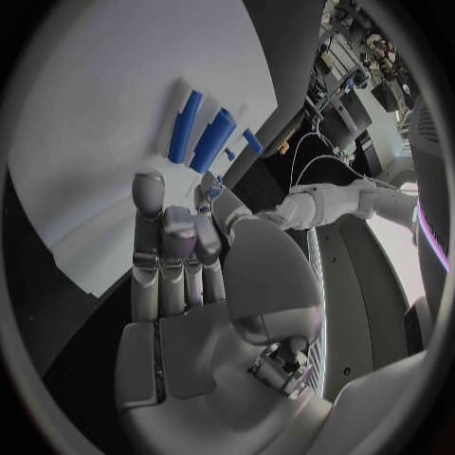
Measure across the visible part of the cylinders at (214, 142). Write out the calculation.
True span: about 2.5 cm
Endpoints: (202, 135), (223, 148)
Span in pixels = sqrt((223 - 202)^2 + (148 - 135)^2) = 25 px
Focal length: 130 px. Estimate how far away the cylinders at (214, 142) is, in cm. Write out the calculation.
Depth = focal length * true span / span in pixels = 130 * 2.5 / 25 = 13.0 cm
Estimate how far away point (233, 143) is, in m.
0.237
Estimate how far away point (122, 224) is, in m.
0.136
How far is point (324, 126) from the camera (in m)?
0.841
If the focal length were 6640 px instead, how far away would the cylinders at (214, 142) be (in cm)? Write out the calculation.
Depth = focal length * true span / span in pixels = 6640 * 2.5 / 25 = 664.0 cm
